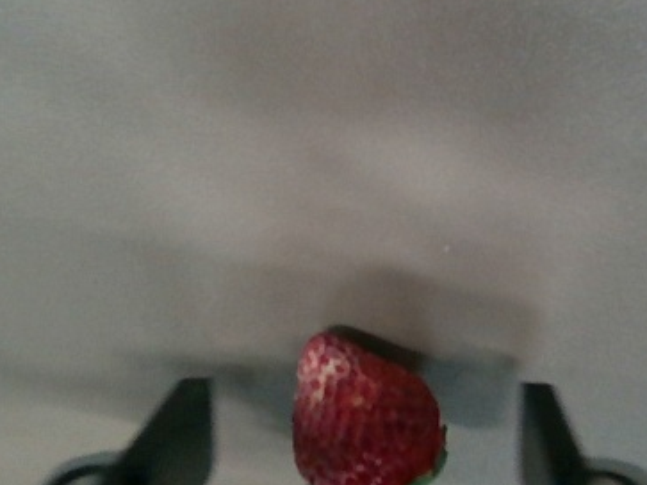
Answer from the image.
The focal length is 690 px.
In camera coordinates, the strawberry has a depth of 5.3 inches.
